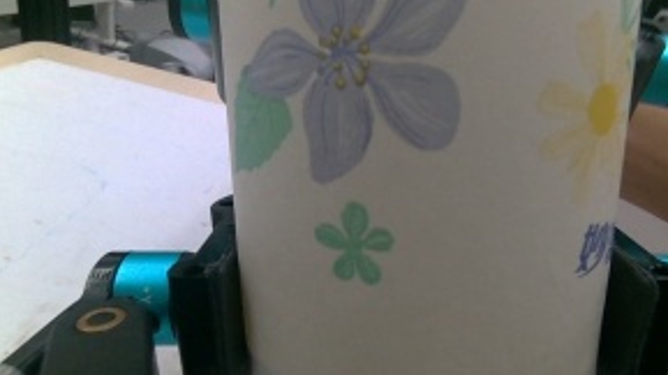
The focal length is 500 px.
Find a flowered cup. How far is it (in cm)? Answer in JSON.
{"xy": [431, 61], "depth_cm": 6.2}
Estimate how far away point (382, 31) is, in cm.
6.1
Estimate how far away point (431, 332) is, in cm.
7.0
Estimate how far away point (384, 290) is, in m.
0.069
